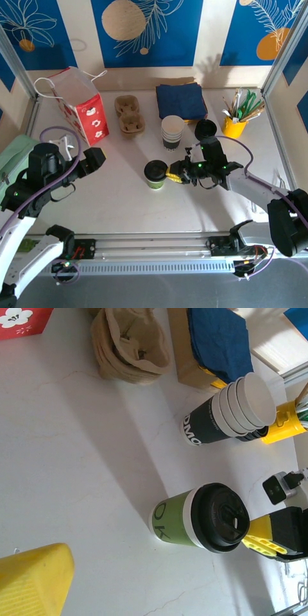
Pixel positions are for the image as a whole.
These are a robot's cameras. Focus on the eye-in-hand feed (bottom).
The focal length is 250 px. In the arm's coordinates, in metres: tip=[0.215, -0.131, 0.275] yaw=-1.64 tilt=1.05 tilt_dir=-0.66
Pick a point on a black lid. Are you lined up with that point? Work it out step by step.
Black lid: pixel (220, 518)
Going straight down, the gripper lands at: (26, 557)
Gap right in the image ≈ 0.170 m
Gap up in the image ≈ 0.044 m
Image right, in the arm's axes = (cos(yaw), sin(yaw)) = (cos(-1.64), sin(-1.64)) = (-0.069, -0.998)
Image up, in the arm's axes = (-sin(yaw), cos(yaw)) = (0.998, -0.069)
Move = gap right * image right + gap up * image up = 0.170 * (-0.069, -0.998) + 0.044 * (0.998, -0.069) = (0.032, -0.173) m
Target = tip + move = (0.215, -0.131) + (0.032, -0.173) = (0.247, -0.304) m
Length of the move = sqrt(0.032^2 + (-0.173)^2) = 0.176 m
Lined up (within 0.02 m)? 0.176 >= 0.02, so no
